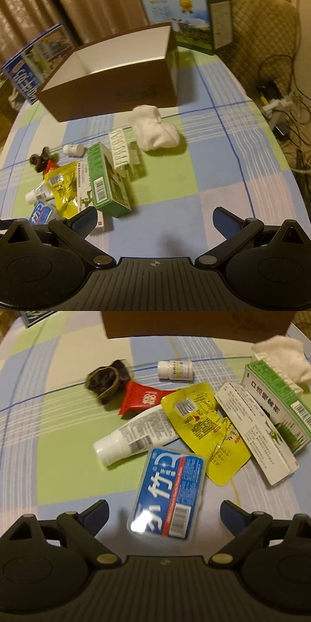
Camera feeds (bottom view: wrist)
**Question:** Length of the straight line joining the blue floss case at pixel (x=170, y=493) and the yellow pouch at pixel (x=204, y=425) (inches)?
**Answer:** 3.4 inches

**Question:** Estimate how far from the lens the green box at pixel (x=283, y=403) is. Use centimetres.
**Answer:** 18.0 centimetres

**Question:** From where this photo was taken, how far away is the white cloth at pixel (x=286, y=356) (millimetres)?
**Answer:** 230 millimetres

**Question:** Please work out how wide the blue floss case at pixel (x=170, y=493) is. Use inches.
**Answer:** 2.0 inches

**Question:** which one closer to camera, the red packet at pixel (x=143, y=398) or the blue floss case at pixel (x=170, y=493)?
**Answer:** The blue floss case

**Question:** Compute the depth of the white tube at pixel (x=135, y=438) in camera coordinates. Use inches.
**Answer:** 7.8 inches

